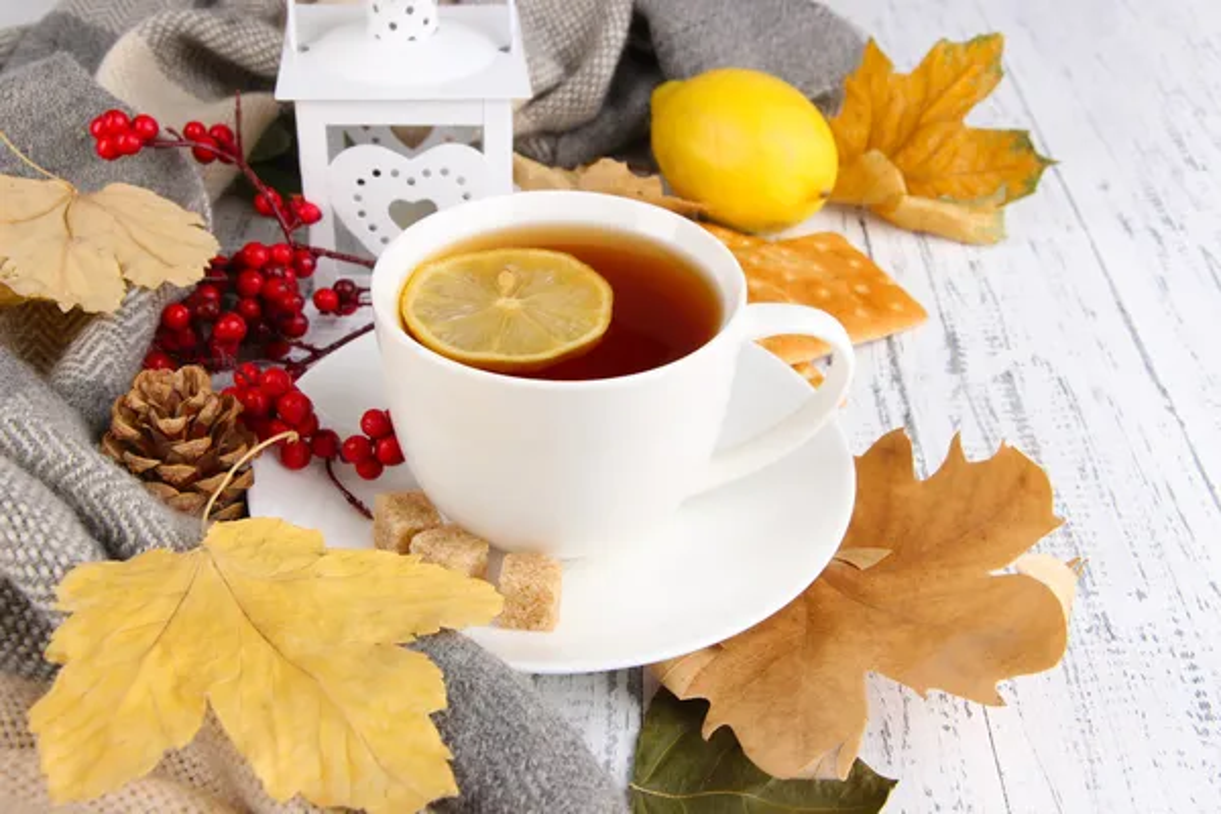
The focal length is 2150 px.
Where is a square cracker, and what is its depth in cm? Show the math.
Location: (821, 287)
Edge pixels: (705, 226), (918, 324)
Apparent size = sqrt((918 - 705)^2 + (324 - 226)^2) = 234 px
True size ≈ 7.6 cm
Distance from the camera = focal length * true size / apparent size = 2150 * 7.6 / 234 = 69.8 cm
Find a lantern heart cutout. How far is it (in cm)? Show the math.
Location: (399, 186)
Edge pixels: (332, 202), (487, 167)
Apparent size = sqrt((487 - 332)^2 + (202 - 167)^2) = 159 px
True size ≈ 4.9 cm
Distance from the camera = focal length * true size / apparent size = 2150 * 4.9 / 159 = 66.3 cm
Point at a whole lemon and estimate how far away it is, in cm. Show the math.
Location: (743, 147)
Edge pixels: (654, 100), (829, 192)
Apparent size = sqrt((829 - 654)^2 + (192 - 100)^2) = 198 px
True size ≈ 6.6 cm
Distance from the camera = focal length * true size / apparent size = 2150 * 6.6 / 198 = 71.7 cm
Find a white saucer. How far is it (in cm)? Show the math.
Location: (640, 585)
Edge pixels: (253, 491), (831, 552)
Apparent size = sqrt((831 - 253)^2 + (552 - 491)^2) = 581 px
True size ≈ 14.9 cm
Distance from the camera = focal length * true size / apparent size = 2150 * 14.9 / 581 = 55.1 cm
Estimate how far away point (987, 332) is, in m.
0.70
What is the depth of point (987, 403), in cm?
66.6
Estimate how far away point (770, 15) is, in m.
0.81
